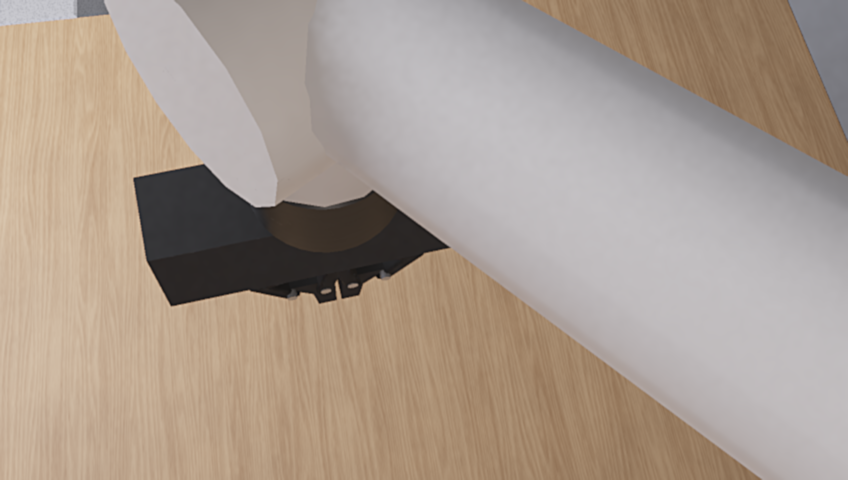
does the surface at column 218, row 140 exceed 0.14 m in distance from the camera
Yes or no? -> Yes
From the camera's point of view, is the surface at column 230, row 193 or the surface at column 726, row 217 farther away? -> The surface at column 230, row 193
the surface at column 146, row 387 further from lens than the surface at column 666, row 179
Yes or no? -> Yes
